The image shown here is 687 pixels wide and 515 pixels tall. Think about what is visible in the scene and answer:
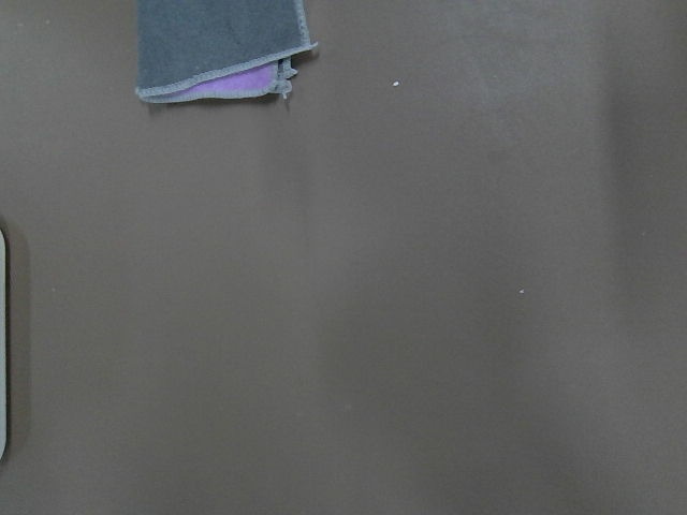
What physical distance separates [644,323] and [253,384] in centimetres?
25.5

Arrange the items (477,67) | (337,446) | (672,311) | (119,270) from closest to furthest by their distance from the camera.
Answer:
(672,311), (477,67), (337,446), (119,270)

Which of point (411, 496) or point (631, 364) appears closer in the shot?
point (631, 364)

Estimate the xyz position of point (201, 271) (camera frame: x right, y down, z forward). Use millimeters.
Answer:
(-106, 12, 367)

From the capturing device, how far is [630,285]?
293mm

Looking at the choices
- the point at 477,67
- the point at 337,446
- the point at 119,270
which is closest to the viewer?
the point at 477,67

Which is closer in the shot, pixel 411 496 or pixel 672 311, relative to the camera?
pixel 672 311

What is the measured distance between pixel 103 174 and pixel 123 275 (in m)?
0.081

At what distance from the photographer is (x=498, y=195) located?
31.3 centimetres

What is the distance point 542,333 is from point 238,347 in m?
0.206

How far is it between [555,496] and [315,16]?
35.2cm

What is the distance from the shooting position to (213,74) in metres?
0.361

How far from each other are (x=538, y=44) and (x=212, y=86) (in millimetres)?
224

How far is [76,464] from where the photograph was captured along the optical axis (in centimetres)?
39.4

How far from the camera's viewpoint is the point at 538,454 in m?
0.306

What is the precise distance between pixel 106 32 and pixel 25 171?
13.2 centimetres

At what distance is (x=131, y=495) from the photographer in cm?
38.1

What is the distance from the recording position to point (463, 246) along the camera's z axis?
0.319m

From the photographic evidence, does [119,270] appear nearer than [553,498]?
No

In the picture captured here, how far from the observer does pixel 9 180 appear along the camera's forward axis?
413 mm

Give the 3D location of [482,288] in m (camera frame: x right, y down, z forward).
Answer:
(0.087, 0.020, 0.315)

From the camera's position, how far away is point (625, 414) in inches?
11.57

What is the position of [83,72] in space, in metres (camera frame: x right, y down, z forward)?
(-0.209, -0.147, 0.395)
